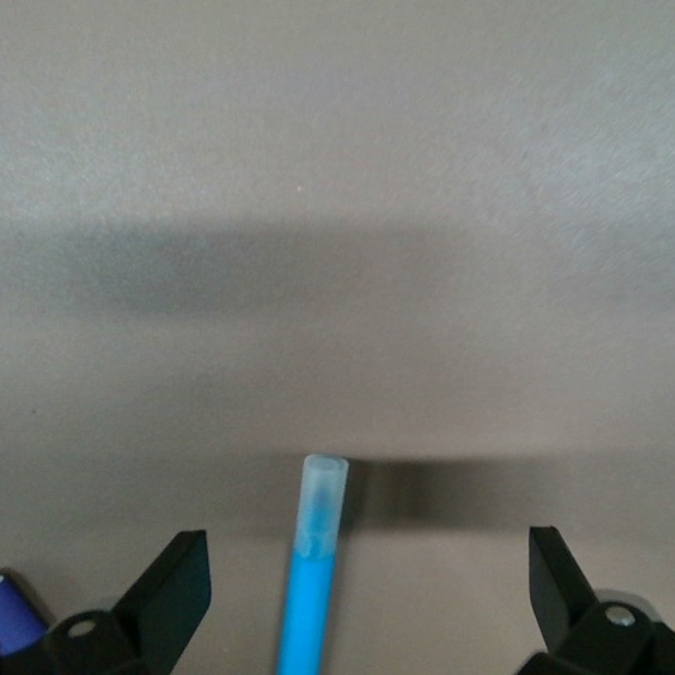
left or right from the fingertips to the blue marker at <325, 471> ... left
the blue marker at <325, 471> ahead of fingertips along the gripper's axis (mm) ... 26
